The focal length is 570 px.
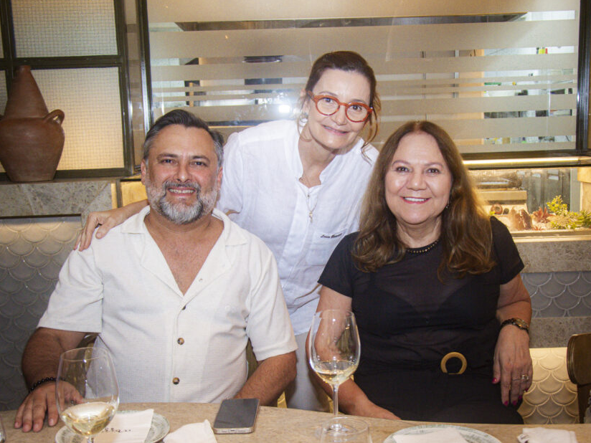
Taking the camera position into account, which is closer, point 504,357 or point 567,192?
point 504,357

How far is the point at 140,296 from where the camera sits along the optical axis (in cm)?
178

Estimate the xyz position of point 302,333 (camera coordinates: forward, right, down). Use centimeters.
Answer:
(254, 3, 50)

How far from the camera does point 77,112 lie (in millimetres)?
3241

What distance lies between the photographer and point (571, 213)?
11.0 ft

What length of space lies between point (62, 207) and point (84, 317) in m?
1.36

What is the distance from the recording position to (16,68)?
3216 millimetres

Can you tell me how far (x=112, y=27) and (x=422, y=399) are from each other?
258 cm

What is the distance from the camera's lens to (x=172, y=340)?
174 centimetres

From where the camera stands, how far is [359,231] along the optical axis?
2.05 meters

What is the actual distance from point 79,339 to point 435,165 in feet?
4.31

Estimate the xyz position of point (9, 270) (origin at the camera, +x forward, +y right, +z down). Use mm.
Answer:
(3128, -1561, 268)

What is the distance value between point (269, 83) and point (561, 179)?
72.8 inches

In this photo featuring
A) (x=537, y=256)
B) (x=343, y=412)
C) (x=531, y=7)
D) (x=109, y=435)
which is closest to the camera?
(x=109, y=435)

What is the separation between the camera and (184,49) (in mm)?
3598

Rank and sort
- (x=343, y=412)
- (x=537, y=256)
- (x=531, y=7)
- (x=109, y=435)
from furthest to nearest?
1. (x=531, y=7)
2. (x=537, y=256)
3. (x=343, y=412)
4. (x=109, y=435)

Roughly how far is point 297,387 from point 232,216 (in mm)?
825

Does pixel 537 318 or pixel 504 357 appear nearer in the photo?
pixel 504 357

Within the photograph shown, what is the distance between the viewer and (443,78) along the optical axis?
11.9 ft

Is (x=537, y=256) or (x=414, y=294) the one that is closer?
(x=414, y=294)

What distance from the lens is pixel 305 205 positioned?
2344 mm

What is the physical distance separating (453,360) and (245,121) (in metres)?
2.26

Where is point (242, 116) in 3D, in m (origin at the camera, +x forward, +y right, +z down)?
(3.64, -0.33, -0.67)
